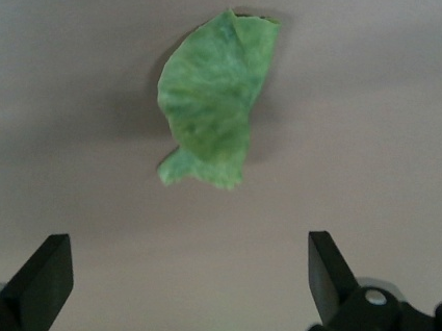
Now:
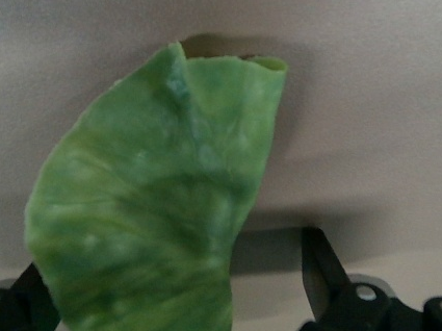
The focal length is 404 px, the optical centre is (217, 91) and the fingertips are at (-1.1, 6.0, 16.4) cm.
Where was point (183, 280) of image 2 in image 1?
[226, 121]
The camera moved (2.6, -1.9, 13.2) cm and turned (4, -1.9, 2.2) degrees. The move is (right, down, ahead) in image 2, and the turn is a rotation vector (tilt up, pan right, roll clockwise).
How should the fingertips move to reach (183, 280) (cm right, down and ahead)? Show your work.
Match in image 1: (226, 121)
Lens distortion: small
Without the rotation = (226, 121) rotated by (-4, 1.9, -2.2) degrees = (241, 149)
Shift in y = 149 − 280 = -131 px
Pixels from centre = 149 − 91 = 58 px
Depth = (focal length × move down − pixels from centre × move ahead) / shift = (404 × (-1.9) − 58 × 13.2) / (-131) = (-767.6 − 765.6) / (-131) = -1533.2 / (-131) = 11.7 cm
Right of the camera = (x − centre x) × depth / focal length = (183 − 217) × 11.7 / 404 = -1.0 cm
Down from the camera = (y − centre y) × depth / focal length = (280 − 91) × 11.7 / 404 = 5.5 cm
Offset = (right, down, depth) − fingertips = (-1.0, 5.5, 11.7) − (-1.1, 6.0, 16.4) = (0.1, -0.5, -4.7) cm
Would the fingertips close on that exact spot? maybe
